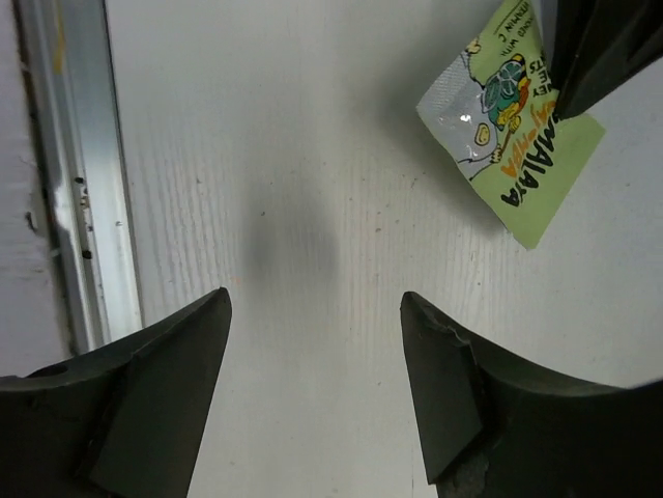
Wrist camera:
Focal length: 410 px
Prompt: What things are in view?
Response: A green printed packet, a dark object touching it, a metal rail, a pale surface and two black gripper jaws.

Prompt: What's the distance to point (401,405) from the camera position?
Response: 10.0 in

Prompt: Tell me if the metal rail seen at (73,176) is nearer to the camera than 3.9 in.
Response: no

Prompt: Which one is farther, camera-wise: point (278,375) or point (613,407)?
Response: point (278,375)

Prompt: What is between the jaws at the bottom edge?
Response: Nothing, they're empty

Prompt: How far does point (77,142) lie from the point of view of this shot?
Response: 8.3 in

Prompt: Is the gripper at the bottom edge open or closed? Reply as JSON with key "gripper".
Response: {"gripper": "open"}

